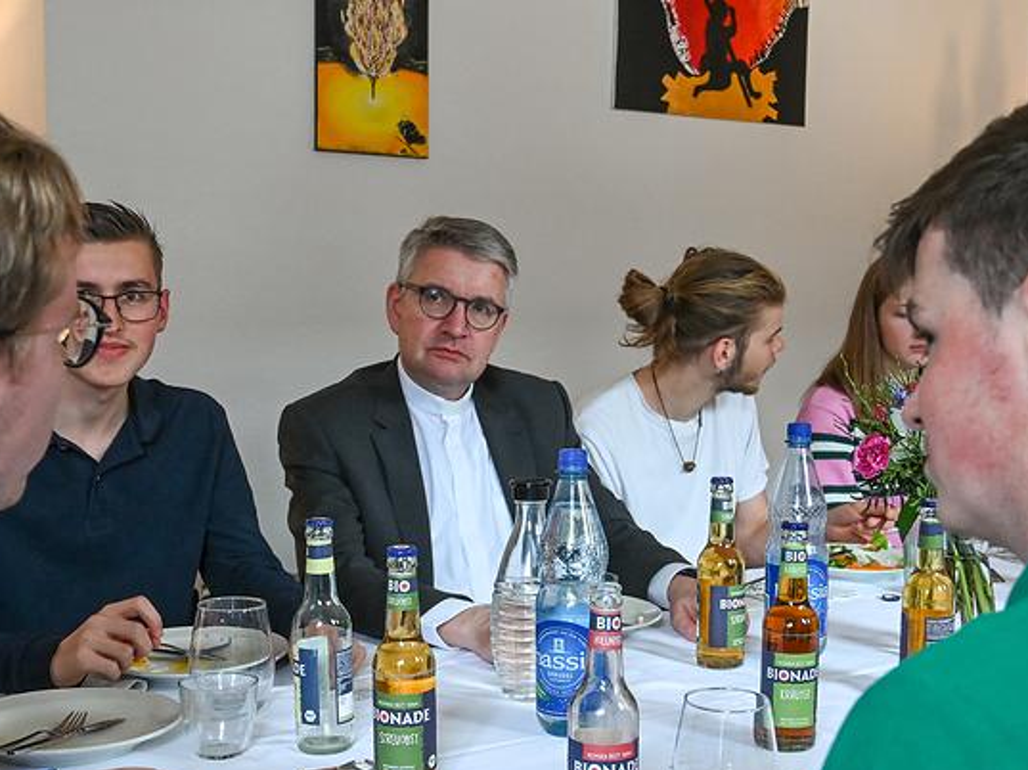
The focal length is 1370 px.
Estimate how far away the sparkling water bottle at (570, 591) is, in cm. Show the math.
Endpoints: (587, 451), (556, 735)
Physical span ≈ 34.6 cm
Span in pixels = √((587 - 556)² + (735 - 451)²) = 286 px
Depth = focal length · physical span / span in pixels = 1370 · 34.6 / 286 = 165.7 cm
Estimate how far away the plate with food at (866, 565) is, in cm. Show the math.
Endpoints: (829, 562), (903, 562)
Physical span ≈ 14.5 cm
Span in pixels = 903 - 829 = 74 px
Depth = focal length · physical span / span in pixels = 1370 · 14.5 / 74 = 268.4 cm
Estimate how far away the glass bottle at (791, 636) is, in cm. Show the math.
Endpoints: (791, 521), (790, 751)
Physical span ≈ 27.0 cm
Span in pixels = √((791 - 790)² + (751 - 521)²) = 230 px
Depth = focal length · physical span / span in pixels = 1370 · 27.0 / 230 = 160.8 cm
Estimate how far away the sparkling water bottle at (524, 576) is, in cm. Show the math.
Endpoints: (525, 481), (509, 697)
Physical span ≈ 29.6 cm
Span in pixels = √((525 - 509)² + (697 - 481)²) = 217 px
Depth = focal length · physical span / span in pixels = 1370 · 29.6 / 217 = 186.9 cm
